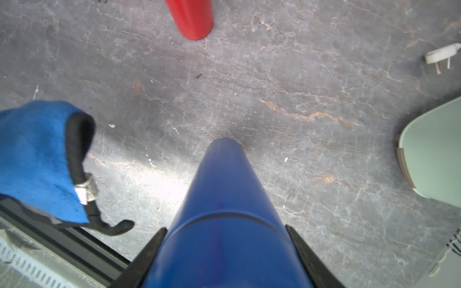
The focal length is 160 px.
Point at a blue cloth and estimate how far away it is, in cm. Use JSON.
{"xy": [36, 181], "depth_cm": 12.2}
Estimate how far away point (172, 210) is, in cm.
30.3
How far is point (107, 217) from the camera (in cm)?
30.7
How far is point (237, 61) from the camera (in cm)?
28.4
